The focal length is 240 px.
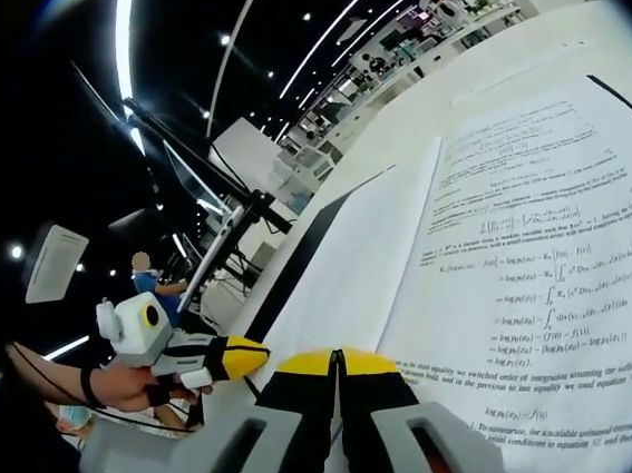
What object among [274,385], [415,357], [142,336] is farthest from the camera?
[142,336]

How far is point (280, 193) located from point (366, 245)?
4.292m

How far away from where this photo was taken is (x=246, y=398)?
21.5 cm

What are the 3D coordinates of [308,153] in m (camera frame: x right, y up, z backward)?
(-0.122, 1.184, -3.199)

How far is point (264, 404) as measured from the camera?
0.191ft

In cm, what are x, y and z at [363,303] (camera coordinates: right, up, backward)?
(3.4, -4.8, -16.2)

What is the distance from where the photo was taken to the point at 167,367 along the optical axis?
17.7cm

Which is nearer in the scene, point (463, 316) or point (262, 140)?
point (463, 316)

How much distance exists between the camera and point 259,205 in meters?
0.619

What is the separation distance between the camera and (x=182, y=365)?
0.608 feet

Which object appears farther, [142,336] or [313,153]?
[313,153]

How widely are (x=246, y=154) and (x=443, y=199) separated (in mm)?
4752

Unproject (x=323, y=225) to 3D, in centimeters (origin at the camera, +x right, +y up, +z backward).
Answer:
(1.3, 1.9, -39.6)

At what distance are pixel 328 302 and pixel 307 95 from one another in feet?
19.952

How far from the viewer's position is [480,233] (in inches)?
4.27

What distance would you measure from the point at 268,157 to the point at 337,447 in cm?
481.1

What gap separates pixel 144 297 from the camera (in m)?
0.202

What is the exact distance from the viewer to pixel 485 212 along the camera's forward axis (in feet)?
0.374

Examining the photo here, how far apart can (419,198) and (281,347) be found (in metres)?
0.199

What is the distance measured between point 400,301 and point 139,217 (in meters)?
1.925

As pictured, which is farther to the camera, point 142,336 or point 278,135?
point 278,135

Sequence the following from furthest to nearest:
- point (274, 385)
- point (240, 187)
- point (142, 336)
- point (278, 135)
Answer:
point (278, 135), point (240, 187), point (142, 336), point (274, 385)

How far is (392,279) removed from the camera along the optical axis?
152mm
